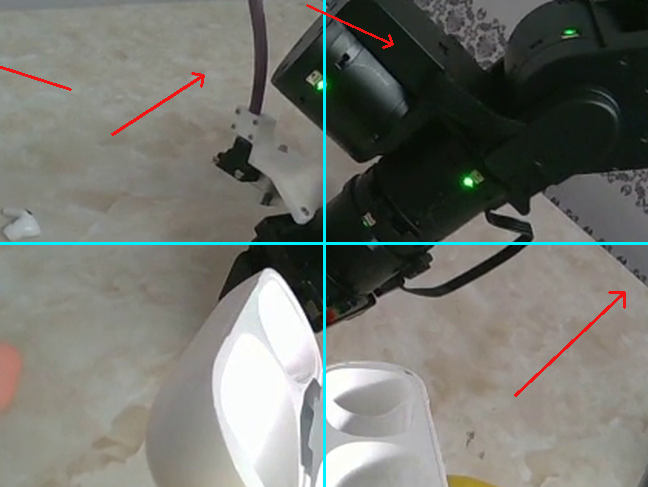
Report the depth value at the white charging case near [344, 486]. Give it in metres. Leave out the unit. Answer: 0.075
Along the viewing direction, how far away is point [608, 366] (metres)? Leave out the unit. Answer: 0.573
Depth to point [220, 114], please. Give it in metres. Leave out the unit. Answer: 0.621
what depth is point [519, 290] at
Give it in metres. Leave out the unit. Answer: 0.602
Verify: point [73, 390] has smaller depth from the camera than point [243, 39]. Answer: yes
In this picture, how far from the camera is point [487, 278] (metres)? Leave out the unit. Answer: 0.597
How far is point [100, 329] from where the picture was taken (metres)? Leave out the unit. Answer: 0.407
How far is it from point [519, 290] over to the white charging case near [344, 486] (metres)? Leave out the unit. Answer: 0.563
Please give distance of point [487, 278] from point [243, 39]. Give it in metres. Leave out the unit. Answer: 0.402
